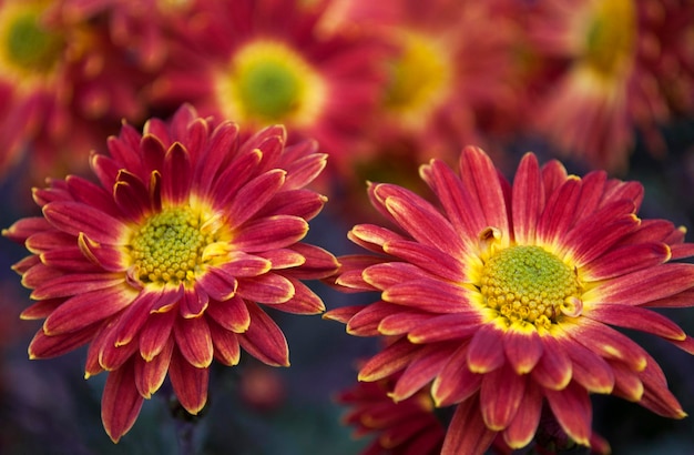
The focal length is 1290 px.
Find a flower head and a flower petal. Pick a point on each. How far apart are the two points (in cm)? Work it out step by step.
Flower head: at (173, 256), depth ≈ 22.1 cm
Flower petal: at (85, 222), depth ≈ 21.7 cm
Difference in the image plane ≈ 1.5 cm
Depth difference = 22.1 - 21.7 = 0.4 cm
Total distance = sqrt(difference in the image plane^2 + depth difference^2) = sqrt(1.5^2 + 0.4^2) = 1.6 cm
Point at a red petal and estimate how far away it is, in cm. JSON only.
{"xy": [636, 320], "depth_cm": 20.0}
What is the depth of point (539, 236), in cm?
22.4
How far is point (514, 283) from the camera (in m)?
0.22
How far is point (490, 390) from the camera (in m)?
0.19
